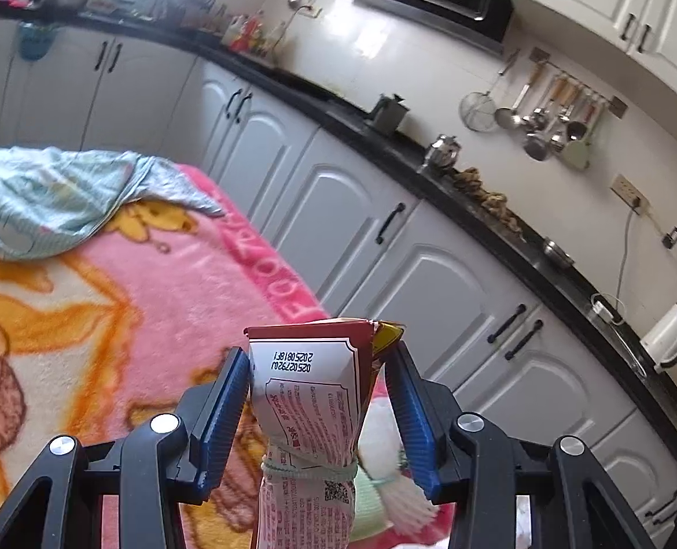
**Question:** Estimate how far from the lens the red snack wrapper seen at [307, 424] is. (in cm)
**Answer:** approximately 9.7 cm

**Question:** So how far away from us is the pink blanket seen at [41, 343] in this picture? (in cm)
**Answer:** approximately 21.7 cm

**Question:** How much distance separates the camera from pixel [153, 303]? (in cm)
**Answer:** approximately 33.2 cm

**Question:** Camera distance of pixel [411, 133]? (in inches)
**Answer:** approximately 55.8 in

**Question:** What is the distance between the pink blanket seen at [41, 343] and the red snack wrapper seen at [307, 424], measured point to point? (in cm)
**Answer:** approximately 26.8 cm

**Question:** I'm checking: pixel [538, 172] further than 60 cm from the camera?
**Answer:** yes

